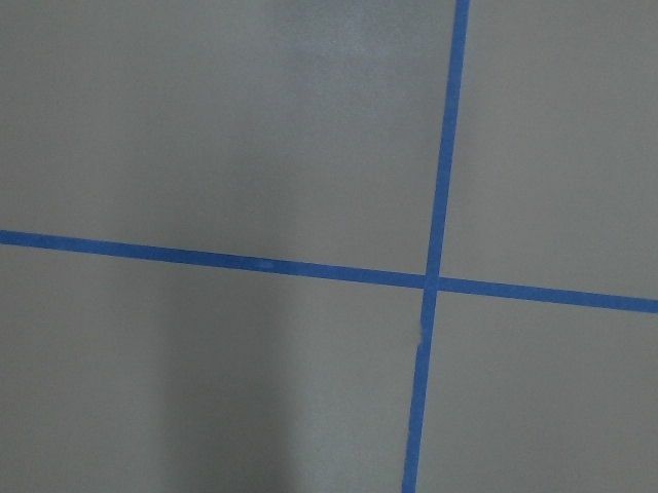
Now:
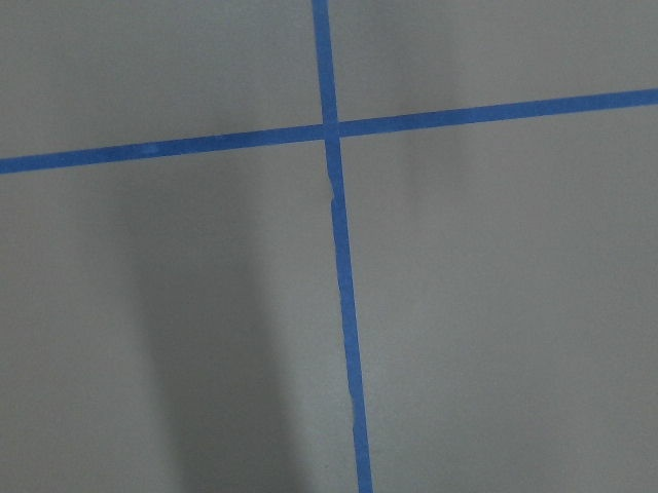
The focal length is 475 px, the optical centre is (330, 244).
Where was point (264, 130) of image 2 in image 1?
[372, 270]
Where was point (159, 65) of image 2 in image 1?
[292, 193]
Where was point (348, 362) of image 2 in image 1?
out of view
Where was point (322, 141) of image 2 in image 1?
[421, 290]
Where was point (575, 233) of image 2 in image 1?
[631, 420]
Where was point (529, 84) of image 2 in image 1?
[613, 280]
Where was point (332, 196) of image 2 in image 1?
[420, 341]
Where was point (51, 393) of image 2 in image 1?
[108, 474]
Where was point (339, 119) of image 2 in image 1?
[440, 274]
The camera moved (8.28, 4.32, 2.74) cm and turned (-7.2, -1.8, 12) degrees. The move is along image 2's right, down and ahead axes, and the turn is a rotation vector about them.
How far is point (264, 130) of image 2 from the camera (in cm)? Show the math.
Same point in image 1: (372, 270)
Lens distortion: small
Without the rotation = (372, 270) rotated by (7.2, 1.8, -12) degrees = (385, 200)
Parallax in x = 385 - 264 = 121 px
Pixels from centre = 385 - 330 = 55 px
Depth = (focal length * move right - pixels from centre * move ahead) / parallax = (475 * 8.28 - 55 * 2.74) / 121 = (3933 - 150.7) / 121 = 3782.3 / 121 = 31.3 cm
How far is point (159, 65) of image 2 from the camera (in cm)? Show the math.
Same point in image 1: (292, 193)
Lens distortion: small
Without the rotation = (292, 193) rotated by (7.2, 1.8, -12) degrees = (290, 140)
Parallax in x = 290 - 159 = 131 px
Pixels from centre = 290 - 330 = -40 px
Depth = (focal length * move right - pixels from centre * move ahead) / parallax = (475 * 8.28 - (-40) * 2.74) / 131 = (3933 - (-109.6)) / 131 = 4042.6 / 131 = 30.9 cm
